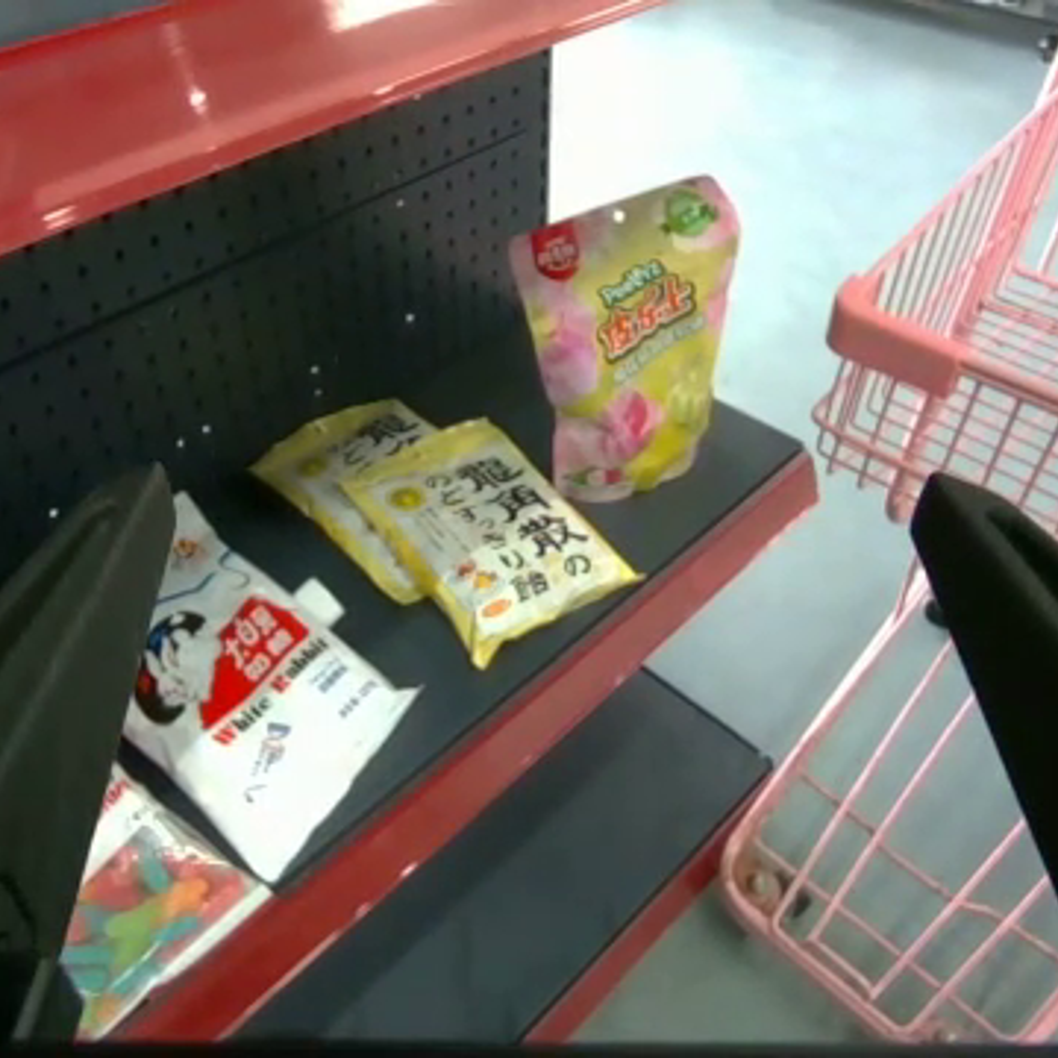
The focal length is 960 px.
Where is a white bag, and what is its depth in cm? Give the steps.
Pixel: (265, 709)
Endpoints: (161, 763), (298, 605)
Size in pixels = √((298 − 161)² + (763 − 605)²) = 209 px
Actual size ≈ 11.6 cm
Depth = focal length × actual size / size in pixels = 960 × 11.6 / 209 = 53.3 cm
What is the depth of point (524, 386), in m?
0.78
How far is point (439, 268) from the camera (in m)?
0.76
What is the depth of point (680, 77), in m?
2.56
